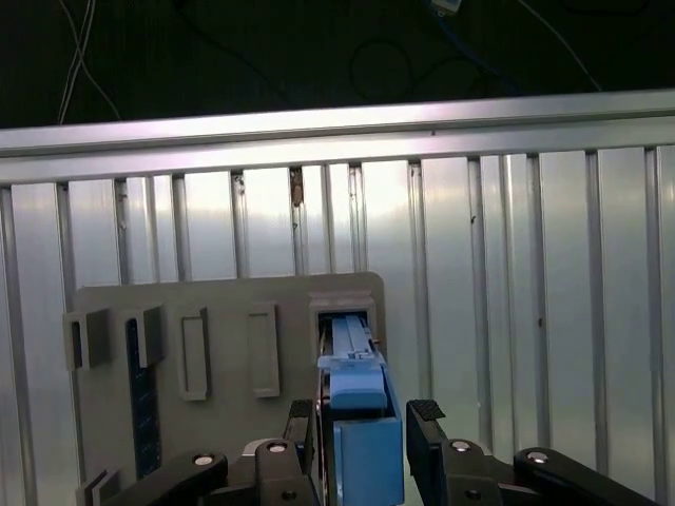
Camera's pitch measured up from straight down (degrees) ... 1 degree
